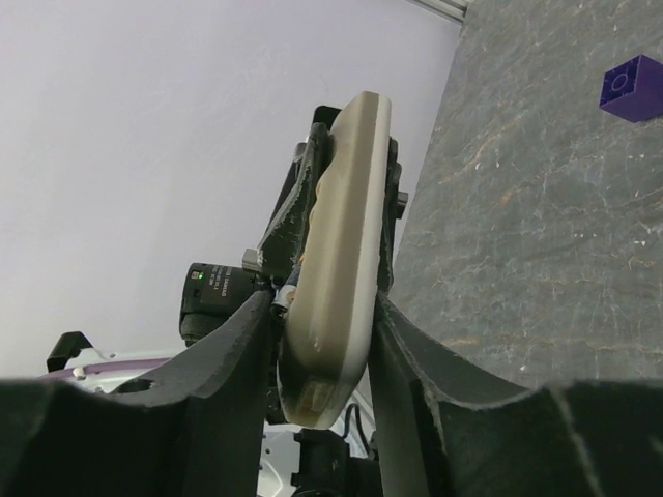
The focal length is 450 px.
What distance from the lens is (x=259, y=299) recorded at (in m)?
0.13

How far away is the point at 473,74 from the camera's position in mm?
692

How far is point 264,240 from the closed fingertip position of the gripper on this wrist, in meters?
0.07

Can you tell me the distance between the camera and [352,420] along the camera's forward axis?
71.1cm

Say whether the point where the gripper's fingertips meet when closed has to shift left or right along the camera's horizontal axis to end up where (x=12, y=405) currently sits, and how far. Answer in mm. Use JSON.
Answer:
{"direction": "left", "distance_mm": 20}

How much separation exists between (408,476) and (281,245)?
0.15 metres

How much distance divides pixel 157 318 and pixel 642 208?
69.5cm

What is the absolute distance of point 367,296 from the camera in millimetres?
118

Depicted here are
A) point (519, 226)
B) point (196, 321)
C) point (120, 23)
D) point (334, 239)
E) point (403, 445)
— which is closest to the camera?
point (403, 445)

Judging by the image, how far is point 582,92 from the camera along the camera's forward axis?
44.7cm

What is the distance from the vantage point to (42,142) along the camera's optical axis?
0.70 m

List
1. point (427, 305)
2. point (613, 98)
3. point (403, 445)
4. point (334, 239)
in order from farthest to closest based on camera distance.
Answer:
point (427, 305)
point (613, 98)
point (334, 239)
point (403, 445)

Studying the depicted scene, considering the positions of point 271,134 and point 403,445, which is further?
point 271,134

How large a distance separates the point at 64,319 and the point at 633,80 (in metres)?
0.81

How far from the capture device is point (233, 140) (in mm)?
775

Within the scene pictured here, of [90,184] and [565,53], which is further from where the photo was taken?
[90,184]

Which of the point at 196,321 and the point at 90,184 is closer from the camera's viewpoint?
the point at 196,321

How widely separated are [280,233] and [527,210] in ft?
1.17

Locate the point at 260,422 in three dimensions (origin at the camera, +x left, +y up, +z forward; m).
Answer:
(0.018, -0.045, 0.115)

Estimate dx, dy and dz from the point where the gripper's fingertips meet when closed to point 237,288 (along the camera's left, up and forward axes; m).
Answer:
(0.060, -0.010, 0.156)

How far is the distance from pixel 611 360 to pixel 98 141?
75.3 cm

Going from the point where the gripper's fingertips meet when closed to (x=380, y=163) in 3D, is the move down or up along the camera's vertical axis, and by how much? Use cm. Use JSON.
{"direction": "up", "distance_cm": 4.7}

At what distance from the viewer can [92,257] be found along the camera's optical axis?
73.1 centimetres

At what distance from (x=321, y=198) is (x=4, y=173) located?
2.465 feet

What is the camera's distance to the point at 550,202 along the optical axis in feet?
1.47

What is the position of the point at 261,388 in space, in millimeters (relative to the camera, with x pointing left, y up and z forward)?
(18, -37, 117)

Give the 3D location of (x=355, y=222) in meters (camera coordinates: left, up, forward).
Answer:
(-0.007, 0.008, 0.134)
